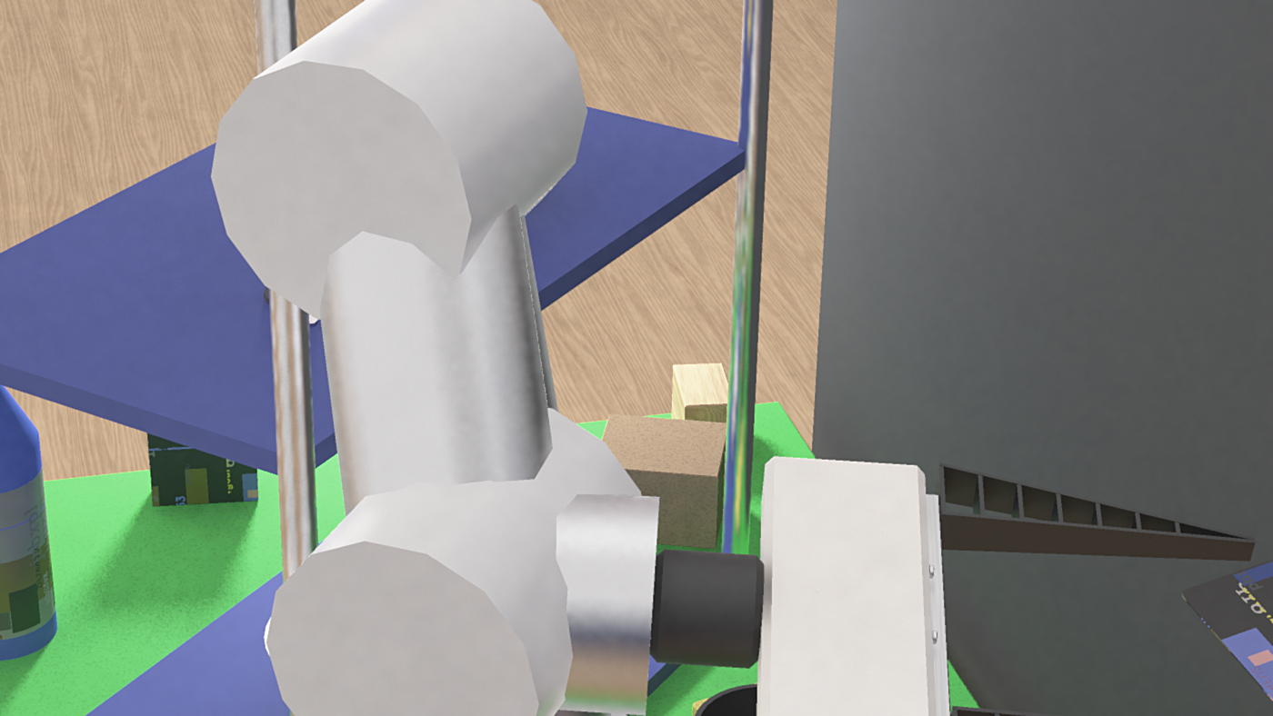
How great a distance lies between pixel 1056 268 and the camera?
4.836ft

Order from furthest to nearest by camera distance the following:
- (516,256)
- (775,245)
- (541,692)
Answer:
(775,245), (516,256), (541,692)

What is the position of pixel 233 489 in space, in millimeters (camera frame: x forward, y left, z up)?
(1765, 271, -88)

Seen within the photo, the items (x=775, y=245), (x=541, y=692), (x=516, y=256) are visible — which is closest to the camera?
(x=541, y=692)

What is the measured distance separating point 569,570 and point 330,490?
86.4cm

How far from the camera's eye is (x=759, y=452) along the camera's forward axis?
184.5 cm

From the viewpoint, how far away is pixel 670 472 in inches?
67.22

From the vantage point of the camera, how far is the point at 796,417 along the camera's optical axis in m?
3.738

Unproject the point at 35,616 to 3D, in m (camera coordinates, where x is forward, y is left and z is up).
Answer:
(1.596, 0.365, -0.157)

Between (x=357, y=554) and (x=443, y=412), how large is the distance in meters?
0.068

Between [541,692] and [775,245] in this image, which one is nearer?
[541,692]

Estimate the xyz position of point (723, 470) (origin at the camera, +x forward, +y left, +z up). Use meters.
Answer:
(1.742, -0.058, -0.074)

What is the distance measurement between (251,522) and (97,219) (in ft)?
1.287

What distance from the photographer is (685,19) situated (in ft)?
17.101

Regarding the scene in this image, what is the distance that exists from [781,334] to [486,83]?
3.002 m

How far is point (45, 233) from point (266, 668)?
12.88 inches

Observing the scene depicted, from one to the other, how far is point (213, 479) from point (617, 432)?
27.3 centimetres

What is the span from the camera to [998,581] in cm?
160.9

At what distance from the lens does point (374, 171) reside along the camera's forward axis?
961 mm

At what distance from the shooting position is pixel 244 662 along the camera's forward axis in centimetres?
157.8

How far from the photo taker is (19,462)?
1547 millimetres

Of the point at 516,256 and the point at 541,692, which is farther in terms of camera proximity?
the point at 516,256

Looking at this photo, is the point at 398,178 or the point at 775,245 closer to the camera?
the point at 398,178
